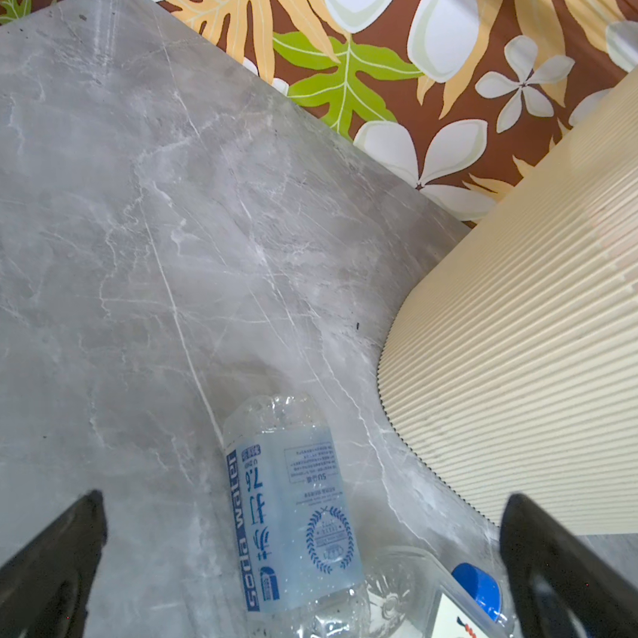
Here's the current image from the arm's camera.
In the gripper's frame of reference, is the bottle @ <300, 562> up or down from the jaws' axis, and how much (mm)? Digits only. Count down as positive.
112
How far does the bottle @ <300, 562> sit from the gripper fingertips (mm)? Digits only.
128
